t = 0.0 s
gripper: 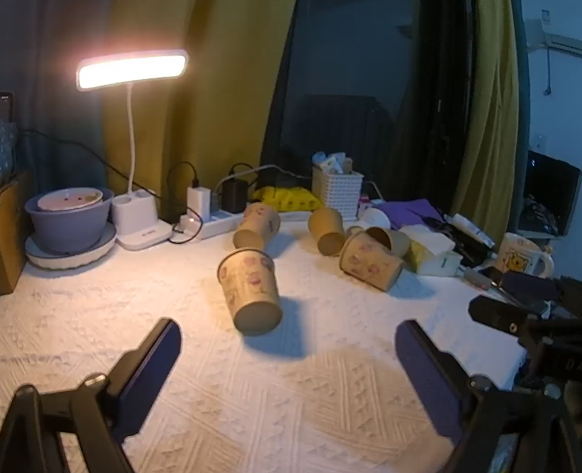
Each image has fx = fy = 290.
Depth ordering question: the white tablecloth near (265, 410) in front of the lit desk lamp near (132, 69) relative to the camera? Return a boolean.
True
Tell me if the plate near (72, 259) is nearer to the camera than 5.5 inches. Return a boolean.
False
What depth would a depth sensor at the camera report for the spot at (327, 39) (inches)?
26.8 inches
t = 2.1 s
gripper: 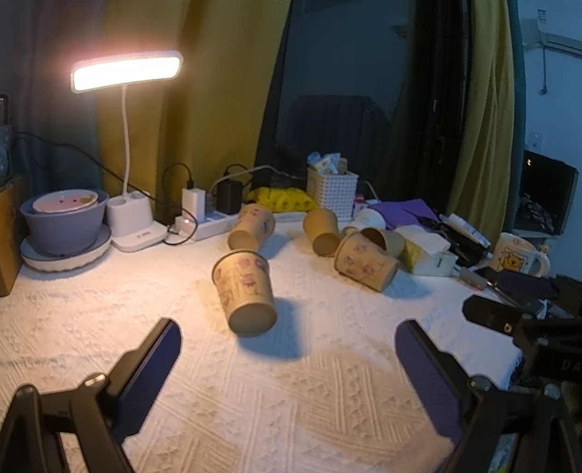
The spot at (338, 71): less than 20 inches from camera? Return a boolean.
False
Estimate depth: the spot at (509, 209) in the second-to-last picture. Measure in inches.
38.0 inches
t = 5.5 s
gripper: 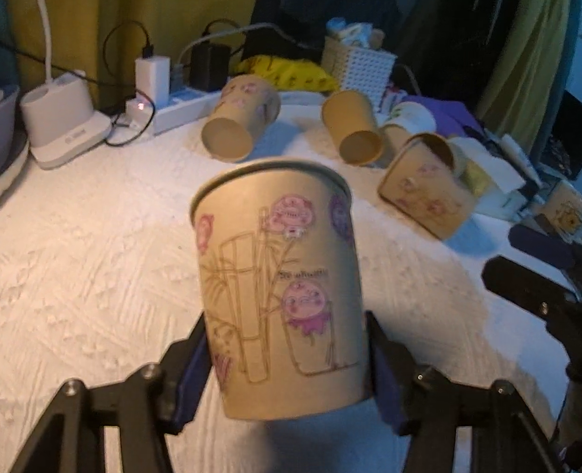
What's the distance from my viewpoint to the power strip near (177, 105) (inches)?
11.5 inches
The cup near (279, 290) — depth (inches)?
3.3 inches
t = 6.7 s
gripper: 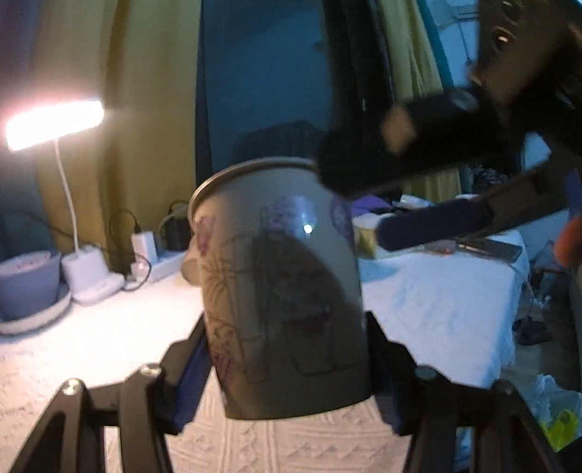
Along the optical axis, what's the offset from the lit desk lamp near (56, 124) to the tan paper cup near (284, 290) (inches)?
-7.3 inches
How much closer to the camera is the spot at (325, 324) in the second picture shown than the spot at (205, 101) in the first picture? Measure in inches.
5.9 inches
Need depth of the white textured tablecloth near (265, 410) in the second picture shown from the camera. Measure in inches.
8.2 inches
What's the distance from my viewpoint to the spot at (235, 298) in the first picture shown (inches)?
11.1 inches
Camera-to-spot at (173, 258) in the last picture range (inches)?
20.2 inches
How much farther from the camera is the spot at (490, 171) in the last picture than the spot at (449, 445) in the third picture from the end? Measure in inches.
48.2 inches
